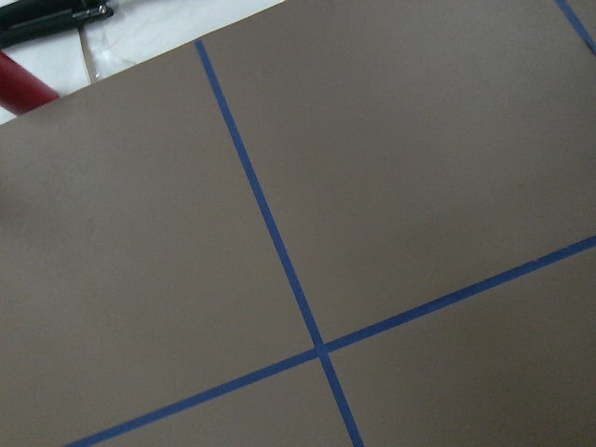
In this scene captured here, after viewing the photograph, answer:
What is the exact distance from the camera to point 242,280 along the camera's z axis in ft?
1.52

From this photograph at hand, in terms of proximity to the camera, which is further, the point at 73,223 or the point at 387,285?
the point at 73,223

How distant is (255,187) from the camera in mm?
481

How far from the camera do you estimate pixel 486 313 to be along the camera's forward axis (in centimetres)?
42.9

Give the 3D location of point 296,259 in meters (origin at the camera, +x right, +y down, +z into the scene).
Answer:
(-0.002, 0.035, 0.460)

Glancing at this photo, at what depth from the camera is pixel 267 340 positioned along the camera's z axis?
448 mm

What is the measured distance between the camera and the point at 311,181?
475 millimetres

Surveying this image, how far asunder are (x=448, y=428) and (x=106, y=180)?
1.477 feet

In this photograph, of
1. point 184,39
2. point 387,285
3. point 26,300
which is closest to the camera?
point 387,285

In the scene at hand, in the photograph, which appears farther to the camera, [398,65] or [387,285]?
[398,65]

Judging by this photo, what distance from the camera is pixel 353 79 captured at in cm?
49.3

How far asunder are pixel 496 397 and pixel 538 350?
2.39 inches

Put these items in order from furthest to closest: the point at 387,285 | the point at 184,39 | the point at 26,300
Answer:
the point at 184,39 → the point at 26,300 → the point at 387,285

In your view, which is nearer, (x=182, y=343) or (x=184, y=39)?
(x=182, y=343)

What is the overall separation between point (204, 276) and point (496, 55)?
40.4cm

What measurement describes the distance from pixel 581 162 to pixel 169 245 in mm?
445

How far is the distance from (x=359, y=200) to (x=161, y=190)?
0.734 feet

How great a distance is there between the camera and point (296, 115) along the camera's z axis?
1.614 feet

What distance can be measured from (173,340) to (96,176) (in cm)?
21.2

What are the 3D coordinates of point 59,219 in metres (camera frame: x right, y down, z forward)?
(-0.276, -0.008, 0.500)

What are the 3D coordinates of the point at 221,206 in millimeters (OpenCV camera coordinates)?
(-86, -22, 481)

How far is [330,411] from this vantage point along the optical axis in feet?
1.41

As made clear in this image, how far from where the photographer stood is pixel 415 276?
1.456 ft
